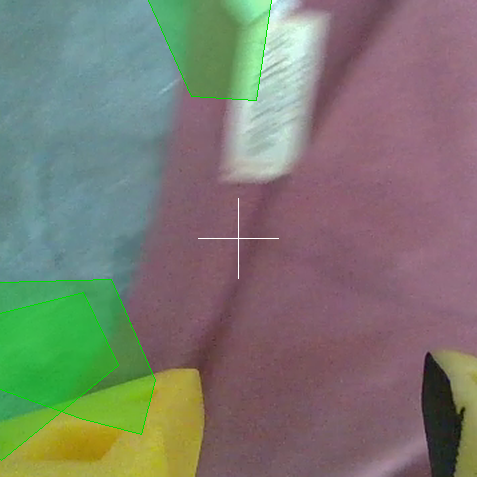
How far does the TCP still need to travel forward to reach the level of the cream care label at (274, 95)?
~5.8 cm
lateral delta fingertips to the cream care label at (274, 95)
left: 1.0 cm
